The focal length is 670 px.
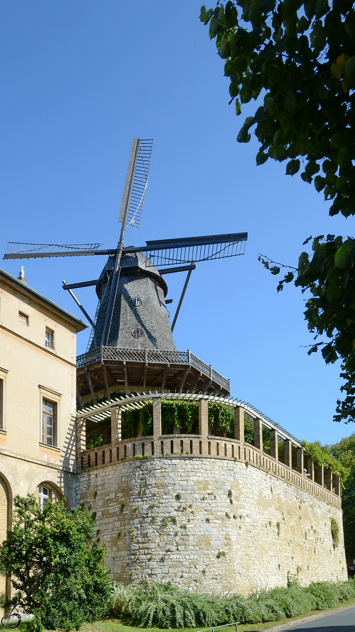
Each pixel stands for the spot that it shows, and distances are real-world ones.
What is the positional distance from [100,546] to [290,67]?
21.4 metres

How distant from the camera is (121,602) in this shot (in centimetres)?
2140

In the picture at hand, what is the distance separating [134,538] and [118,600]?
7.22 ft

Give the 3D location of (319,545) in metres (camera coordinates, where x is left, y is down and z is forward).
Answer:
(-7.12, 11.45, 33.72)

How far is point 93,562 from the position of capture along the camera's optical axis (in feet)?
59.1

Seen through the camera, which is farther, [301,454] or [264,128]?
[301,454]

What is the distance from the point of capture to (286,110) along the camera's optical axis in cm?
537

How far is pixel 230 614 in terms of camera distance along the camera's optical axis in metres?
21.2

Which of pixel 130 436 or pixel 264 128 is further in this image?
pixel 130 436

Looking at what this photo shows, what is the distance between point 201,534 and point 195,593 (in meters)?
1.96

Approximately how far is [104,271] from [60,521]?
68.7 feet

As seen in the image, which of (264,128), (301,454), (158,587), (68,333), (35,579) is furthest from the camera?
(301,454)

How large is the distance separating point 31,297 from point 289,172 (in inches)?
760

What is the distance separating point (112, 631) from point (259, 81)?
1744cm

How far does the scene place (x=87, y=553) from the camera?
59.6ft

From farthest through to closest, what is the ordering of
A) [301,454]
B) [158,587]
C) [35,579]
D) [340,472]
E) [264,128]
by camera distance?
[340,472]
[301,454]
[158,587]
[35,579]
[264,128]

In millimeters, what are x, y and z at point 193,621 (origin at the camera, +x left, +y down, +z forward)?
(-485, 9181, 20293)

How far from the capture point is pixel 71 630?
698 inches

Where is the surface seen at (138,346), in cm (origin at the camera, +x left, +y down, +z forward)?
(193, 150, 3347)

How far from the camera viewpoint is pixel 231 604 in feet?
70.8

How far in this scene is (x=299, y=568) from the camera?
29029 mm

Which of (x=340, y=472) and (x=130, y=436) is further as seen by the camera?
(x=340, y=472)

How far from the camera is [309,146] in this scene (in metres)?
5.75
